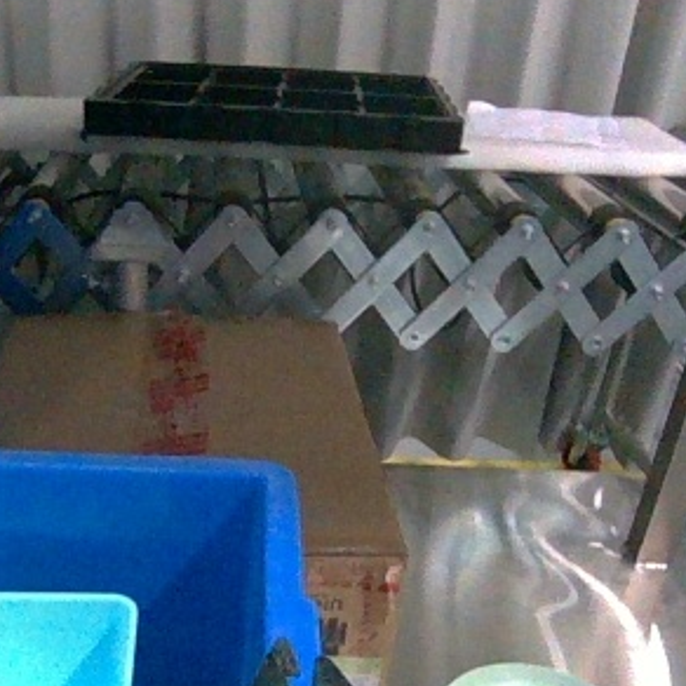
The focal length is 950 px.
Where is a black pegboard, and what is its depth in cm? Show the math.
Location: (158, 99)
Endpoints: (90, 97), (459, 115)
Span in pixels = √((459 - 90)² + (115 - 97)²) = 369 px
Real span ≈ 47.3 cm
Depth = focal length · real span / span in pixels = 950 · 47.3 / 369 = 121.8 cm
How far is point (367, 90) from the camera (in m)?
1.352
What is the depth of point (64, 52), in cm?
164.7
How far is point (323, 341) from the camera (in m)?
1.065
